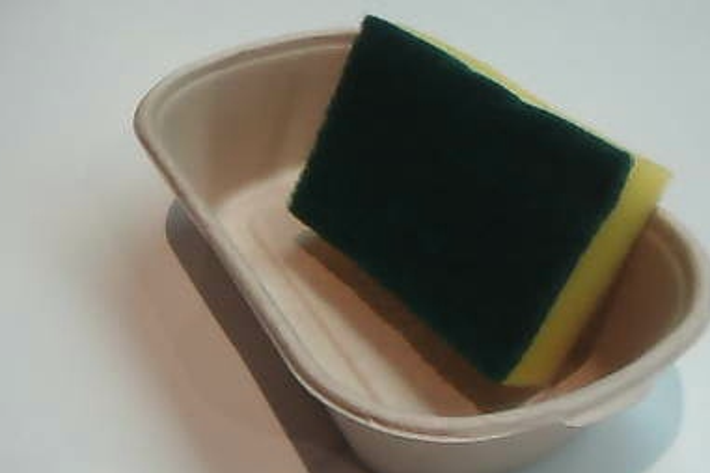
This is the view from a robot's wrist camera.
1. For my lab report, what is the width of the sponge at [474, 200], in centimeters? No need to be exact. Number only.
7
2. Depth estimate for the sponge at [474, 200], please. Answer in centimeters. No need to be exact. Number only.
24
